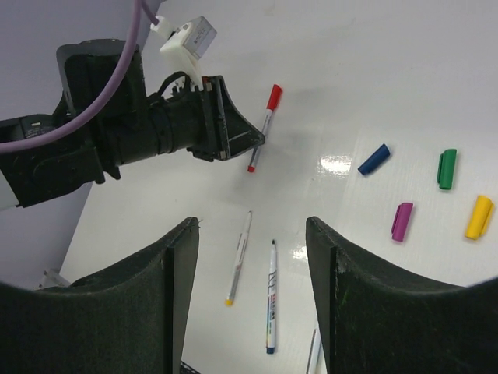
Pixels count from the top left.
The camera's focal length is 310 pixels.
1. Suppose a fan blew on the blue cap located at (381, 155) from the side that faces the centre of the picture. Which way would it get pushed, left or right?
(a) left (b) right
b
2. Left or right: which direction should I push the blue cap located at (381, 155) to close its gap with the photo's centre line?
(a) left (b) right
a
